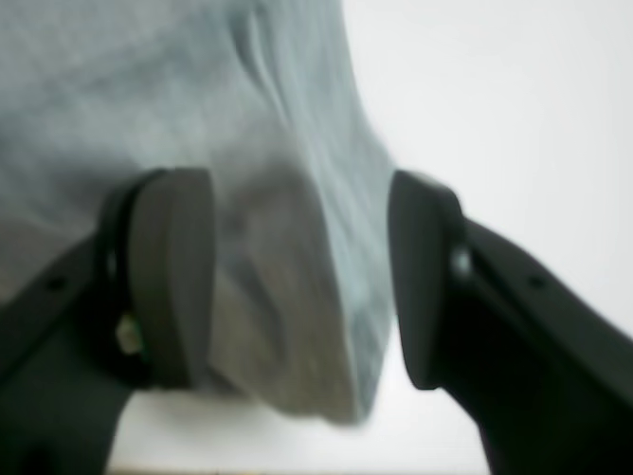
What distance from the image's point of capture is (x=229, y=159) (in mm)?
149

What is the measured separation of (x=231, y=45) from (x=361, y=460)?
14.4 centimetres

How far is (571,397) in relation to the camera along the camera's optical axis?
0.207ft

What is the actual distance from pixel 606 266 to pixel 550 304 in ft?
0.558

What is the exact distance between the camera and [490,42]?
20.1 cm

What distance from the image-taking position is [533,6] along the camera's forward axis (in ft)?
0.677

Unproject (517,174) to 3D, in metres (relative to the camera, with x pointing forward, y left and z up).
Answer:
(0.203, -0.077, 0.024)

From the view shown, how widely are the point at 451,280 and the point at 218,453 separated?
0.120m

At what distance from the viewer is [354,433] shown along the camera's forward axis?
18.3 centimetres

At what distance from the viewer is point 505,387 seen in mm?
75

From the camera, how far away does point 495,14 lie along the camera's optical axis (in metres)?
0.202

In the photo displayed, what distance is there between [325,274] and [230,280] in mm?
27

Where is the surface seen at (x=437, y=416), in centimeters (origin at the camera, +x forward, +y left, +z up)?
(19.2, -4.4, -6.5)

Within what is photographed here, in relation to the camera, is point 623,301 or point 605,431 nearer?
point 605,431

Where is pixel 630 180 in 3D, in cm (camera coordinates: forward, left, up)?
(22.2, -13.1, 2.4)

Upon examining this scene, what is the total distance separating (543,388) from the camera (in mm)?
67

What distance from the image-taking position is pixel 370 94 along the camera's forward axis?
188 mm

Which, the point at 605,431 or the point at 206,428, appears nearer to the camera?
the point at 605,431

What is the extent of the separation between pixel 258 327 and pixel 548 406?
0.316 feet
